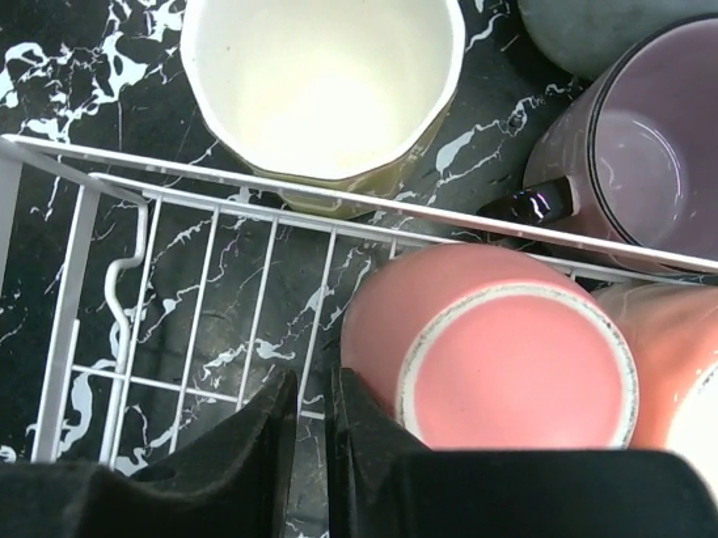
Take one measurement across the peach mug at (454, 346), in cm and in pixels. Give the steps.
Real span ≈ 8.3 cm
Edges: (341, 346), (626, 346)
Span in the image = 626 - 341 = 285 px
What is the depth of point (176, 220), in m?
0.268
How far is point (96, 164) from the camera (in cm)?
26.8
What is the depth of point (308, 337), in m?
0.270
